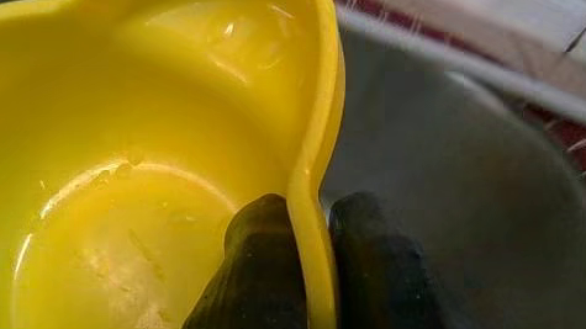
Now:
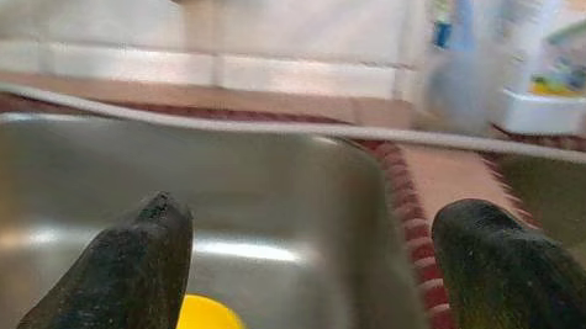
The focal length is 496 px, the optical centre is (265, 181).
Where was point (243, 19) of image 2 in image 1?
out of view
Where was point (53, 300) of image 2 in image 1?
on the gripper
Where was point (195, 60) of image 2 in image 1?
out of view
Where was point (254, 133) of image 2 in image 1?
[368, 41]
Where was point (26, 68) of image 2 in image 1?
out of view
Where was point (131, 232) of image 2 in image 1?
on the gripper
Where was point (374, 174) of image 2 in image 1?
[567, 187]
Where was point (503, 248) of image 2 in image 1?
on the gripper
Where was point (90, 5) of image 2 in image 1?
out of view
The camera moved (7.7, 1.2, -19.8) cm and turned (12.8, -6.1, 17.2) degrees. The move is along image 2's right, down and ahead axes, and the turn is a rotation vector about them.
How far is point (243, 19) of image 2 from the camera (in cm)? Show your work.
Match in image 1: out of view, so can't triangulate
Estimated depth ~ 50.8 cm
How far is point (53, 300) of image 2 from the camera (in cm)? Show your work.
Match in image 1: it moves with the camera, so can't triangulate
Estimated depth ~ 6.5 cm
